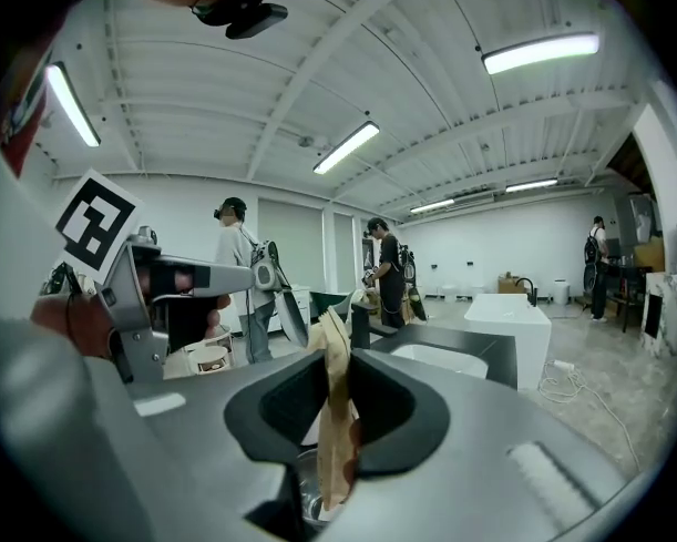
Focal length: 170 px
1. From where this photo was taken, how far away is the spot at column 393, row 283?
~1.6 m
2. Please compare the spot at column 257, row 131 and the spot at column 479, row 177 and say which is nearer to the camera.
The spot at column 257, row 131
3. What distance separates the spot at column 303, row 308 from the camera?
~2.8 m
